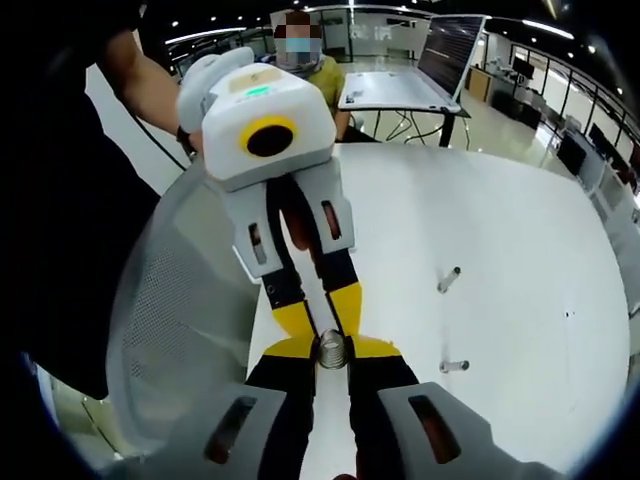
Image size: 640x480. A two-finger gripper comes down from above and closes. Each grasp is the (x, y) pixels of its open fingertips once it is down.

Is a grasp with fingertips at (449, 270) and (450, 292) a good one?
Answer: Yes

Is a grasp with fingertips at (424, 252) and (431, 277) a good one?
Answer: No

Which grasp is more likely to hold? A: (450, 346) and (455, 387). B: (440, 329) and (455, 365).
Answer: A

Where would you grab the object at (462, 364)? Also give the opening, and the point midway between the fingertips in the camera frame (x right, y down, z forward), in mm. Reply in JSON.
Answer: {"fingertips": [[448, 376], [459, 358]], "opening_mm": 26, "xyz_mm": [150, 148, 191]}

